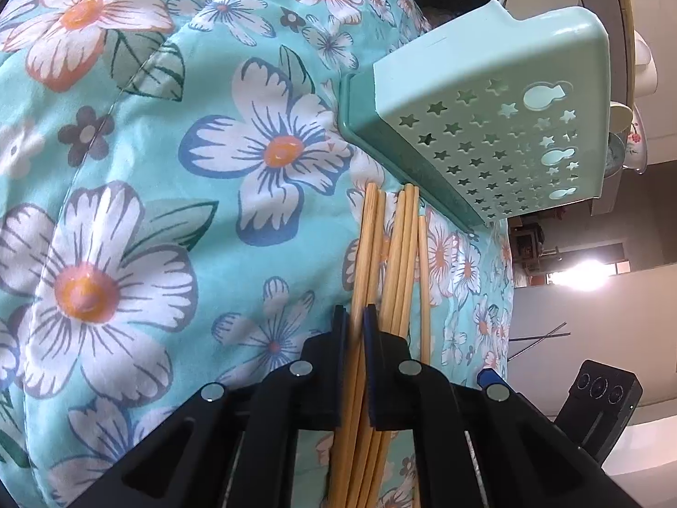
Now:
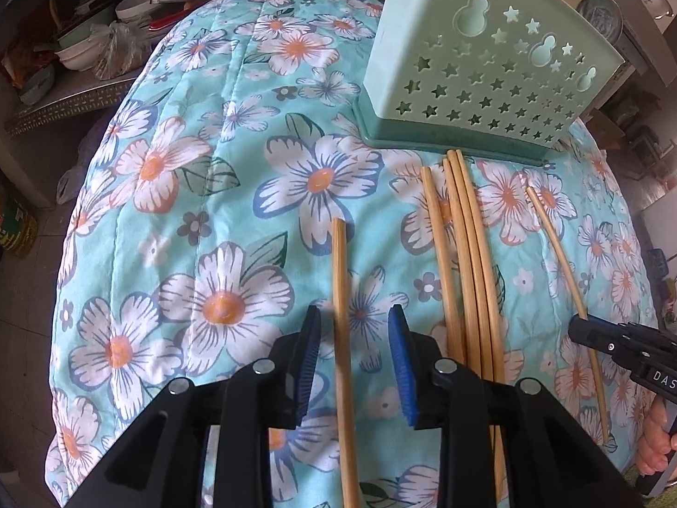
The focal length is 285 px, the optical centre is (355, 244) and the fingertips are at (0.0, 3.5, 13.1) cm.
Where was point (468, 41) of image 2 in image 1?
[518, 108]
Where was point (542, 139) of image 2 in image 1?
[486, 213]
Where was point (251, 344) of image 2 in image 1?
[120, 366]
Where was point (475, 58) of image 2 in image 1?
[508, 124]
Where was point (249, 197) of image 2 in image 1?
[182, 126]
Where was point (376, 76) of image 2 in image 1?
[406, 74]
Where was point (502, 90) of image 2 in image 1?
[498, 161]
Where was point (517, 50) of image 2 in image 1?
[542, 141]
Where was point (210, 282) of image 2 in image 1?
[78, 242]
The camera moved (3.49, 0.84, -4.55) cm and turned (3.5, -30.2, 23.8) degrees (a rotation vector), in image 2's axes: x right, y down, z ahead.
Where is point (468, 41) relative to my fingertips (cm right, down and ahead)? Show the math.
In image 1: (518, 108)
Lens distortion: noticeable, but triangulation still works here
Corrected for the turn = (518, 108) rotated by (-3.5, 30.2, -23.8) degrees = (684, -60)
Shift in x = 684 - 468 = 216 px
Pixels from centre = 684 - 355 = 329 px
Depth = (focal length * move right - pixels from centre * move ahead) / shift = (285 * 3.49 - 329 * (-4.55)) / 216 = (994.65 - (-1496.95)) / 216 = 2491.6 / 216 = 11.5 cm
Right of the camera ~ 6.0 cm
Down from the camera ~ -10.8 cm
Offset = (right, down, depth) - fingertips = (6.0, -10.8, 11.5) - (0.0, 3.5, 13.1) = (6.0, -14.3, -1.6) cm
Between the fingers? no
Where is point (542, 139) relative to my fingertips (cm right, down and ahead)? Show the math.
In image 1: (486, 213)
Lens distortion: too large to triangulate
Estimated depth ~ 19.8 cm
Right of the camera ~ 16.4 cm
Down from the camera ~ -9.2 cm
Offset = (right, down, depth) - fingertips = (16.4, -9.2, 19.8) - (0.0, 3.5, 13.1) = (16.4, -12.7, 6.7) cm
Between the fingers? no
